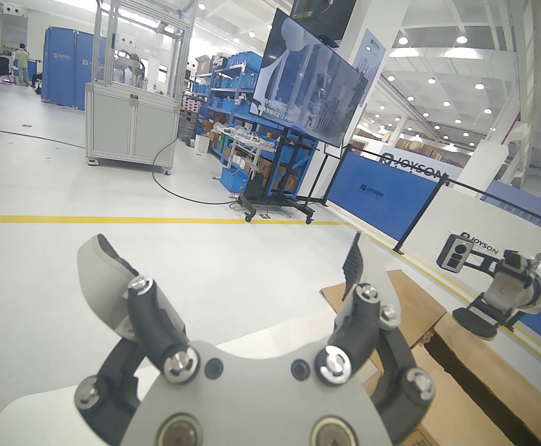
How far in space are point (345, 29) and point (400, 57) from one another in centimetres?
293.2

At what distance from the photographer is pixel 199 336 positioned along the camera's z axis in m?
0.981

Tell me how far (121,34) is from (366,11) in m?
3.164

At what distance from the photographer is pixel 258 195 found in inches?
101.58

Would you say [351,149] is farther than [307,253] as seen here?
Yes

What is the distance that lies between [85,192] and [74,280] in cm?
113.0

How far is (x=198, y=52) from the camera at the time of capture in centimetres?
532.2

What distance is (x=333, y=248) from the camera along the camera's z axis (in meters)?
2.333

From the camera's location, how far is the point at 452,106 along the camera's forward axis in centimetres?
525.9

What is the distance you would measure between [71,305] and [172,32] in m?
3.324

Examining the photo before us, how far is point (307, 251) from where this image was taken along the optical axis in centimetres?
208.0

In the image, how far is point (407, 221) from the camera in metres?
2.719

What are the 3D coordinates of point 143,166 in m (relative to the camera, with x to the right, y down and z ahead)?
(-1.607, -0.842, 2.768)

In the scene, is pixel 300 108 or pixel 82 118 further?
pixel 82 118

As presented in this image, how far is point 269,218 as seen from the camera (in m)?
2.526

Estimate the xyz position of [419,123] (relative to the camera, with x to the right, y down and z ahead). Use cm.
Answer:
(508.1, -328.1, 609.2)

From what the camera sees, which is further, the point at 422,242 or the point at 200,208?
the point at 422,242

